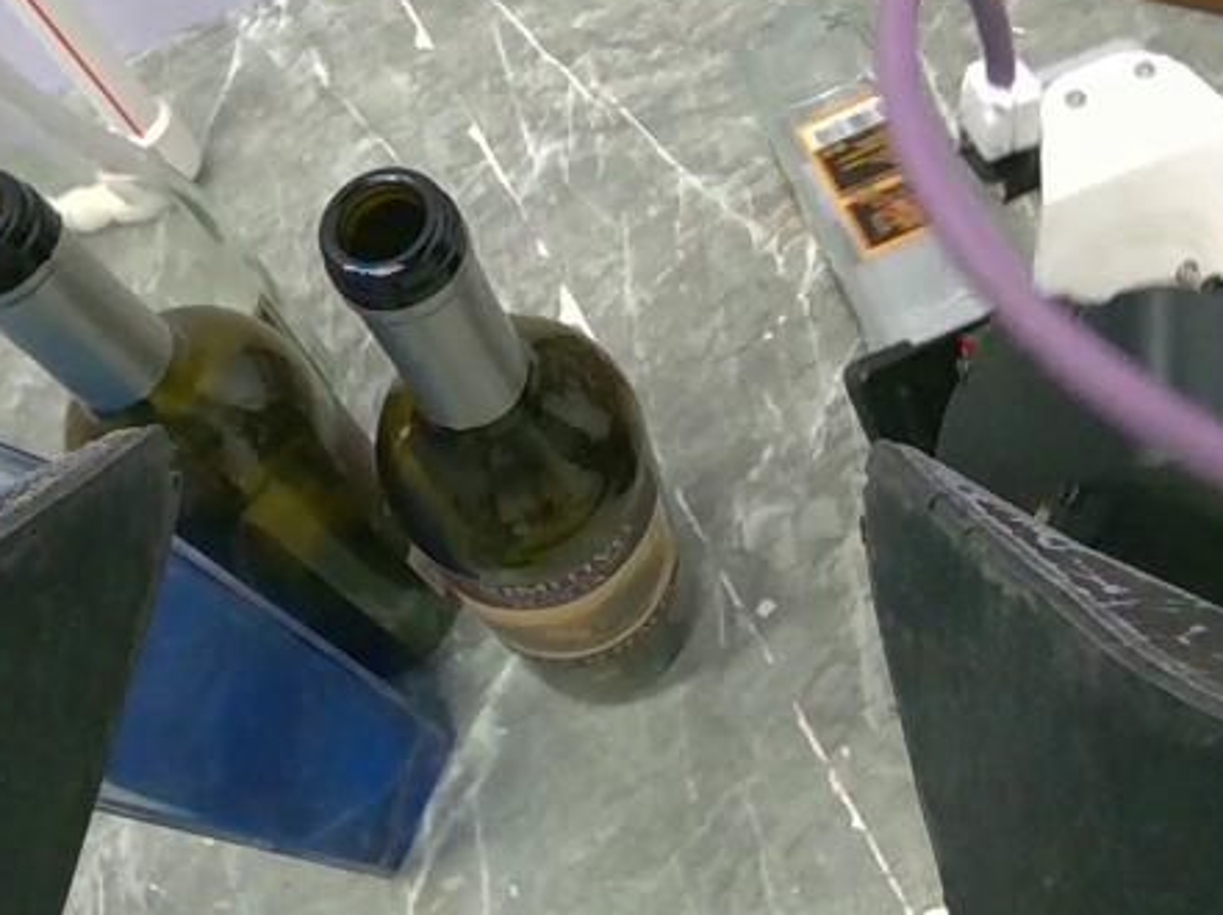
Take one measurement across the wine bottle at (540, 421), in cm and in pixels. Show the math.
Actual span ≈ 7.1 cm
Opposite edges: (378, 473), (631, 393)
Span in pixels = √((631 - 378)² + (473 - 393)²) = 265 px
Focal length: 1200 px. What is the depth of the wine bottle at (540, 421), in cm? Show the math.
Distance = focal length · actual span / span in pixels = 1200 · 7.1 / 265 = 32.2 cm
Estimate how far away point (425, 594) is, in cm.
46.2
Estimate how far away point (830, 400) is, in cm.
51.2
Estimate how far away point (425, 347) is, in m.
0.254
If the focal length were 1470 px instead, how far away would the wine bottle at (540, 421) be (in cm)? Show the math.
Distance = focal length · actual span / span in pixels = 1470 · 7.1 / 265 = 39.4 cm
